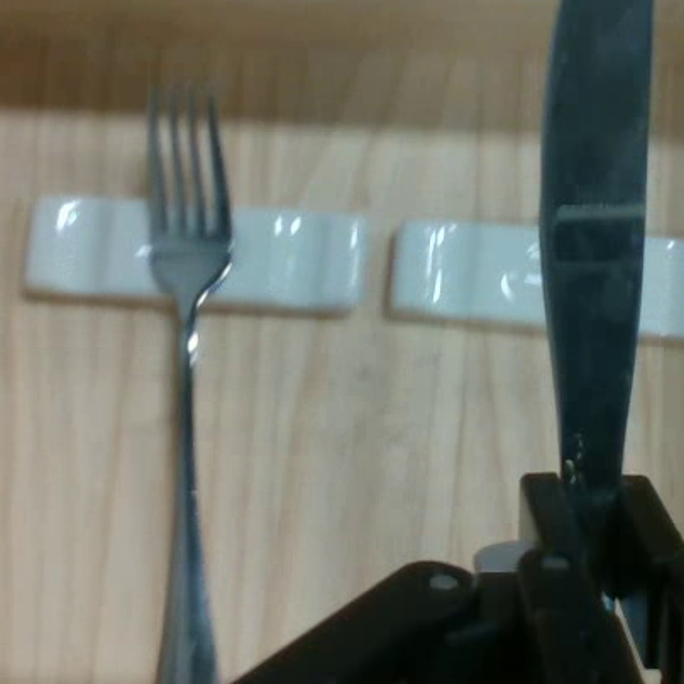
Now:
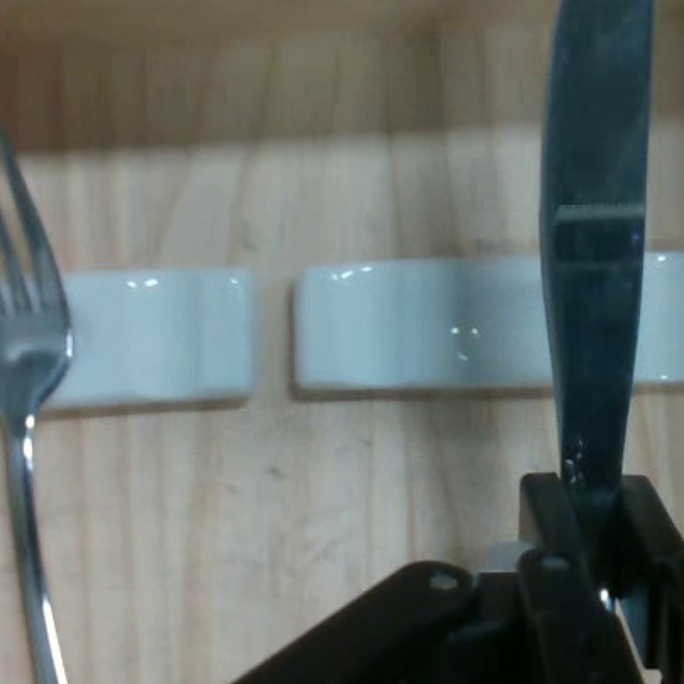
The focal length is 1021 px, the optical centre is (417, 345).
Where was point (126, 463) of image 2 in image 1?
[257, 350]
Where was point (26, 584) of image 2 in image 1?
[177, 433]
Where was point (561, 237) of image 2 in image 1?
moved
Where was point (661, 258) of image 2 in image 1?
[670, 244]
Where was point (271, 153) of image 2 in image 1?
[389, 136]
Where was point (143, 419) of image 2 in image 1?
[273, 320]
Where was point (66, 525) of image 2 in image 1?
[208, 391]
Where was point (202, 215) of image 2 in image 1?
[333, 176]
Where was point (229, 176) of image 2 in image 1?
[356, 150]
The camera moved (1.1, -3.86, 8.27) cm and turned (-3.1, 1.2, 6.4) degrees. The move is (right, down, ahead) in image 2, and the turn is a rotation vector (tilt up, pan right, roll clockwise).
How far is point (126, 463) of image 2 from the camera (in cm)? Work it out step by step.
Match in image 1: (257, 350)
Lens distortion: small
With the camera's turn undone = (257, 350) rotated by (3.1, -1.2, -6.4) degrees = (233, 314)
Shift in y = 314 - 463 = -149 px
Pixels from centre = 314 - 345 = -31 px
Depth = (focal length * move down - pixels from centre * move ahead) / shift = (1021 * (-3.86) - (-31) * 8.27) / (-149) = (-3941.06 - (-256.37)) / (-149) = -3684.69 / (-149) = 24.7 cm
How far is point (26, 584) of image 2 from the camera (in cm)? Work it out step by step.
Match in image 1: (177, 433)
Lens distortion: small
With the camera's turn undone = (177, 433) rotated by (3.1, -1.2, -6.4) degrees = (164, 405)
Shift in y = 405 - 584 = -179 px
Pixels from centre = 405 - 345 = 60 px
Depth = (focal length * move down - pixels from centre * move ahead) / shift = (1021 * (-3.86) - 60 * 8.27) / (-179) = (-3941.06 - 496.2) / (-179) = -4437.26 / (-179) = 24.8 cm
